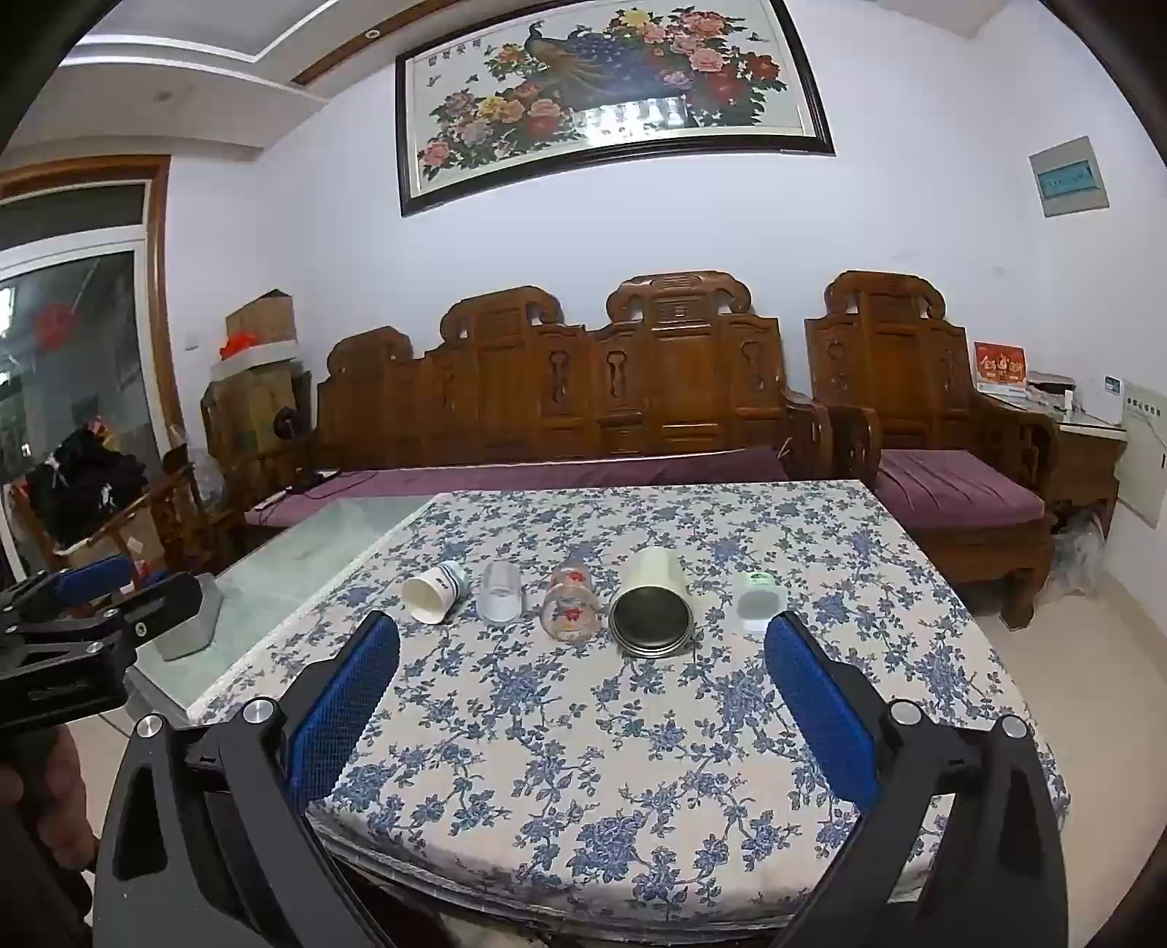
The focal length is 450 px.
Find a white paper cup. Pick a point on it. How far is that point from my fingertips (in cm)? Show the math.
Where the fingertips would meet: pixel (585, 615), depth ≈ 12.9 cm
White paper cup: pixel (431, 593), depth ≈ 56.0 cm
Ahead = object depth − fingertip depth = 56.0 − 12.9 = 43.1 cm
Right of the fingertips ≈ -19.9 cm
Down from the fingertips ≈ 9.8 cm
Total distance = √(ahead² + right² + down²) = √(43.1² + (-19.9)² + 9.8²) = 48.5 cm
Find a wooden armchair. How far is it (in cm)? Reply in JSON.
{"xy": [958, 465], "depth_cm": 105.1}
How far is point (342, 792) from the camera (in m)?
0.30
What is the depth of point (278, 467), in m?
1.75
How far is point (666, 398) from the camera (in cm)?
155.6
